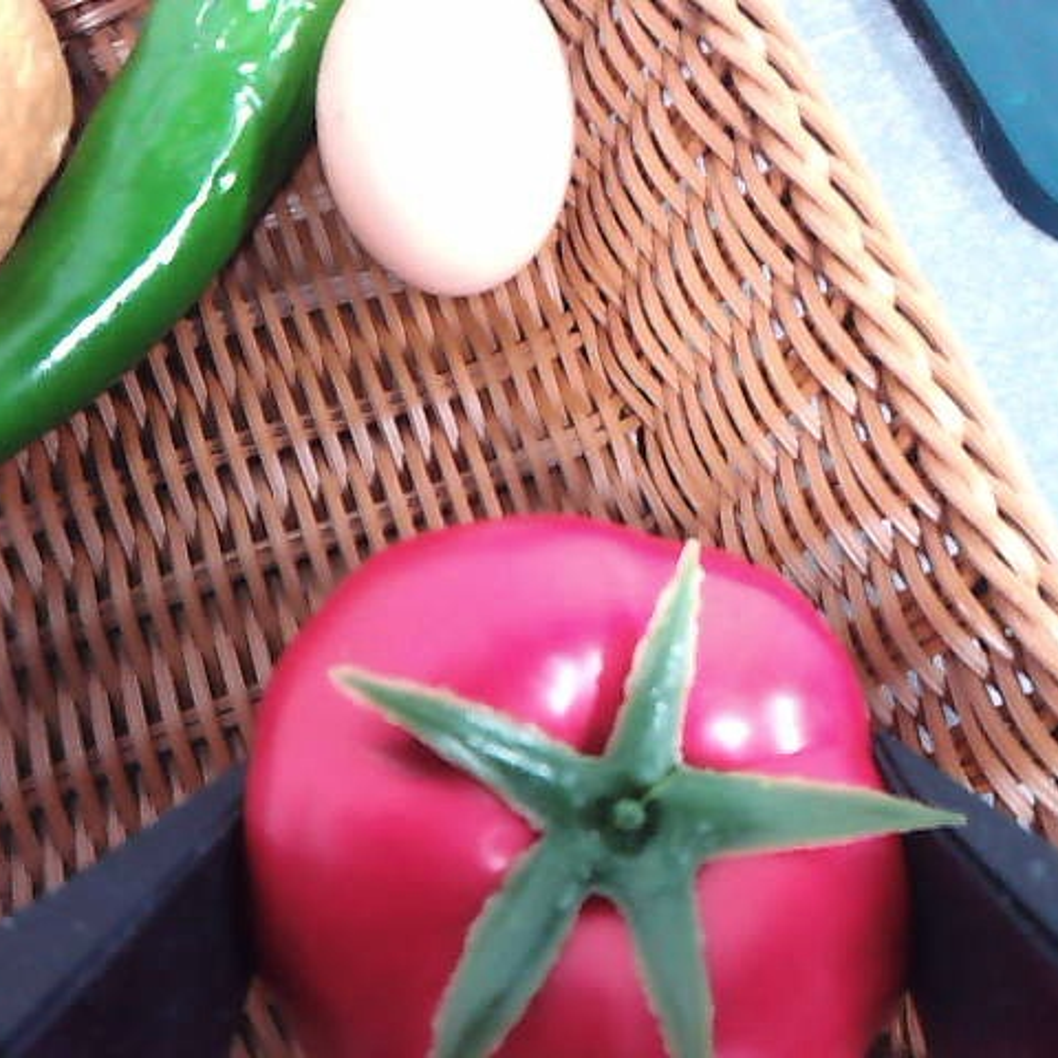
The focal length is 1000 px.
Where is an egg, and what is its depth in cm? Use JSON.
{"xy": [444, 104], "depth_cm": 16.3}
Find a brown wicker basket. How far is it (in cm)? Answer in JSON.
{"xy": [724, 362], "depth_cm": 16.7}
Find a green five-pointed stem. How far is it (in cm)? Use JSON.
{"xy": [631, 821], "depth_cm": 8.8}
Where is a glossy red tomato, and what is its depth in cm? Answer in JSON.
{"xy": [380, 847], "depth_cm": 8.9}
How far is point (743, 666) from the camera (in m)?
0.100
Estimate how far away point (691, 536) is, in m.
0.183
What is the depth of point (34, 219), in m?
0.168
